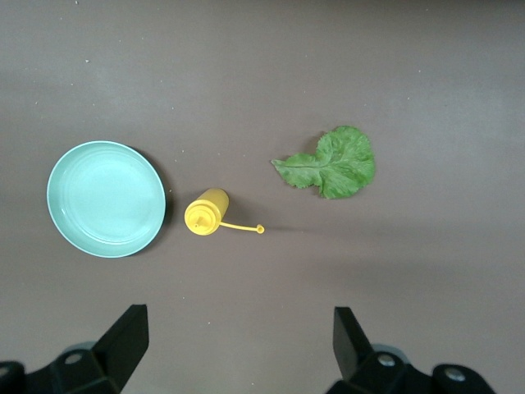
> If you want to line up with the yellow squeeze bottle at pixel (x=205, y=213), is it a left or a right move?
Left
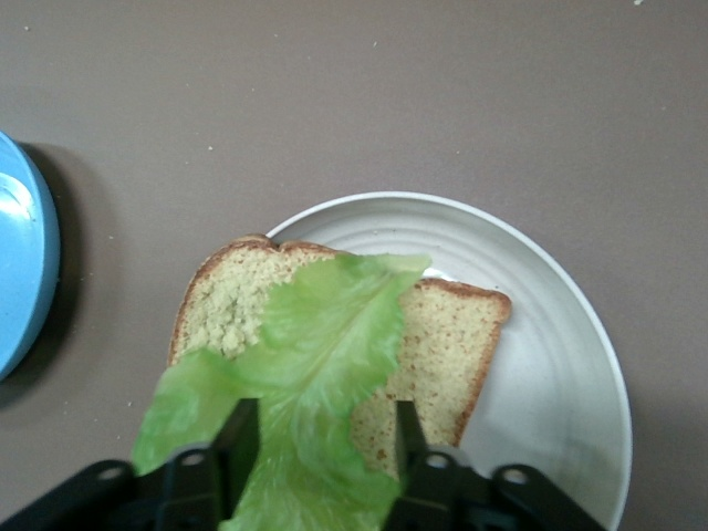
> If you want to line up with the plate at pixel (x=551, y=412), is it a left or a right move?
Right
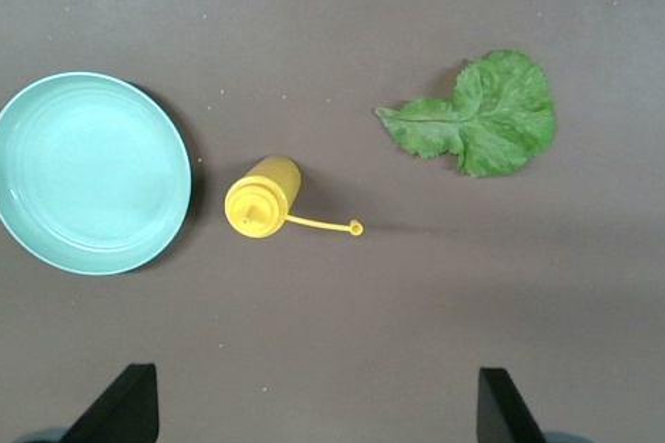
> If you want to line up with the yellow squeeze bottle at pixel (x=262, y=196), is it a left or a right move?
Left
